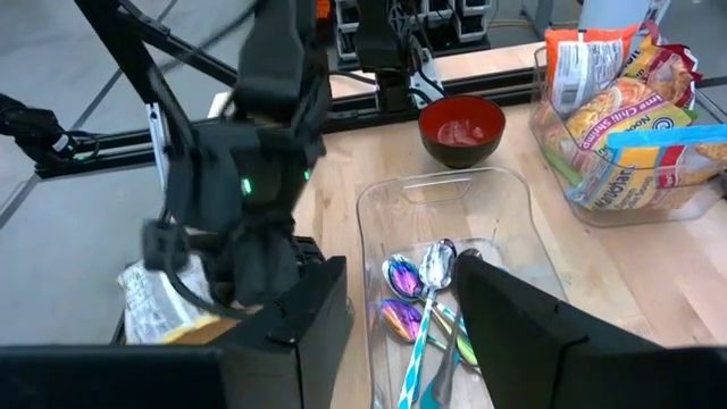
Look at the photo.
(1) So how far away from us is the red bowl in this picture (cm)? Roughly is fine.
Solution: Somewhere near 53 cm.
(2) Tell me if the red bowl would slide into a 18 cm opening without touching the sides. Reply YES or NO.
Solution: YES
